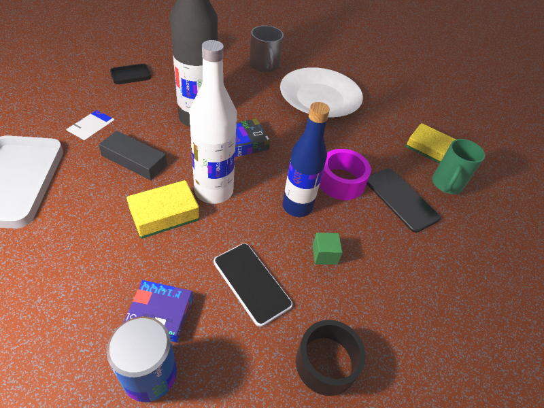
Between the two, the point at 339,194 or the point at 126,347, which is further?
the point at 339,194

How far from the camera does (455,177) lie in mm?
800

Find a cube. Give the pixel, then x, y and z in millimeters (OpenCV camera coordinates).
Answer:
(327, 248), at (93, 75, 700)

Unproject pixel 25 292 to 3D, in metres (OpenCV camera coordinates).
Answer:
(-0.379, 0.136, 0.639)

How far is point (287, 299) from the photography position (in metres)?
0.667

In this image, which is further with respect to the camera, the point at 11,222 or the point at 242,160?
the point at 242,160

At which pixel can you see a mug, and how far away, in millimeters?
(457, 166), 809 millimeters

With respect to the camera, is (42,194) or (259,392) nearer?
(259,392)

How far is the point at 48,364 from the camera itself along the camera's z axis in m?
0.575

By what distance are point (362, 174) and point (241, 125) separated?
0.281 m

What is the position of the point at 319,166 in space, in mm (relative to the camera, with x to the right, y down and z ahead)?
(79, -62, 694)

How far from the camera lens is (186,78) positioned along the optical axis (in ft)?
2.725

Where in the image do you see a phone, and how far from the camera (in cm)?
[402, 200], 83.4 cm

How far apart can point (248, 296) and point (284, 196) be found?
0.690ft

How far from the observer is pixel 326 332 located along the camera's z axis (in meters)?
0.623

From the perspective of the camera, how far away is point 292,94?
102.8 cm

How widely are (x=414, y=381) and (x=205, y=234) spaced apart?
1.340 ft

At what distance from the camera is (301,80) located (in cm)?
107.0

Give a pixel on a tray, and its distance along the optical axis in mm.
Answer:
(130, 73), 1026 mm

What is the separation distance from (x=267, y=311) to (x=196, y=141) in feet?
0.972

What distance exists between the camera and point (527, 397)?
612 mm
